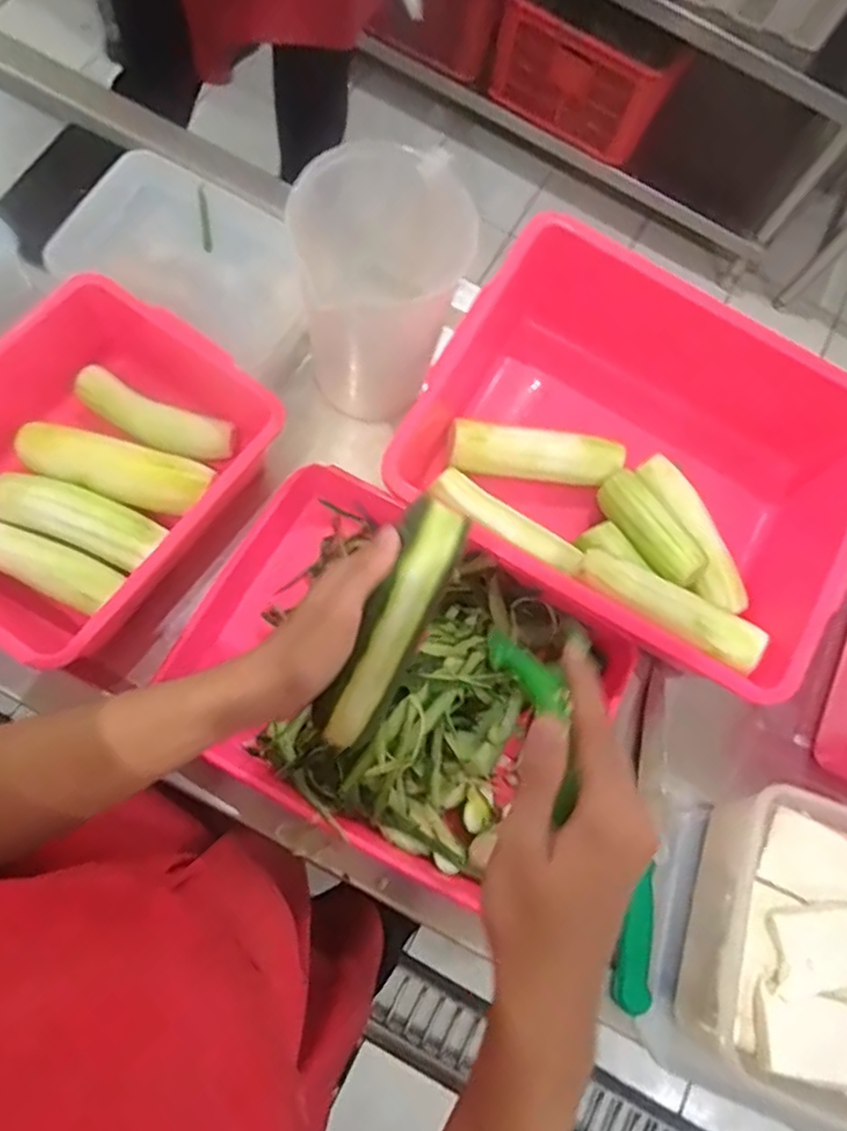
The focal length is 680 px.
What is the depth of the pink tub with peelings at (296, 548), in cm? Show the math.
Edges: (273, 495), (616, 706)
Real size ≈ 35.6 cm
Apparent size = √((616 − 273)² + (706 − 495)²) = 403 px
Depth = focal length × real size ÷ apparent size = 680 × 35.6 ÷ 403 = 60.1 cm
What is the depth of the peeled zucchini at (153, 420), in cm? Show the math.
Edges: (73, 384), (232, 453)
Real size ≈ 16.4 cm
Apparent size = √((232 − 73)² + (453 − 384)²) = 173 px
Depth = focal length × real size ÷ apparent size = 680 × 16.4 ÷ 173 = 64.5 cm
